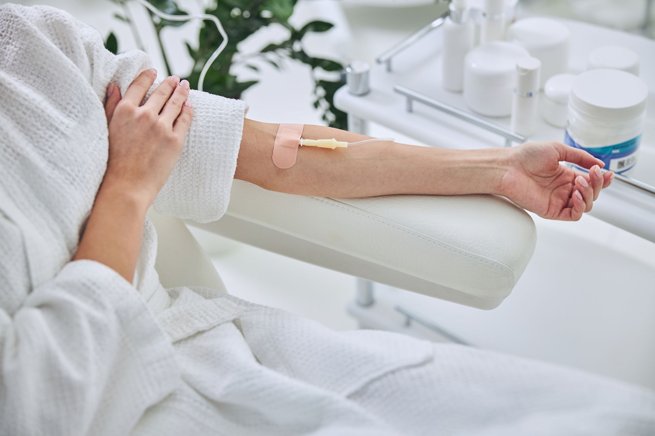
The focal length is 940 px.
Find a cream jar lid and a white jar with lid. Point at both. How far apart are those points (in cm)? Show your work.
Cream jar lid: at (609, 94), depth: about 100.8 cm
White jar with lid: at (607, 115), depth: about 99.4 cm
Difference in the image plane: about 2.6 cm
Depth difference = 100.8 - 99.4 = 1.4 cm
Distance = sqrt(difference in the image plane^2 + depth difference^2) = sqrt(2.6^2 + 1.4^2) = 3.0 cm
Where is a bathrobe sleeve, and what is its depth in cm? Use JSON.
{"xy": [204, 132], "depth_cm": 96.3}
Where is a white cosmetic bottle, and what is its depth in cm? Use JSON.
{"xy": [525, 96], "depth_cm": 106.8}
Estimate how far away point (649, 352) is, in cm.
112.5
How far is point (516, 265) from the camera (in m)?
0.943
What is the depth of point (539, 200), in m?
0.993
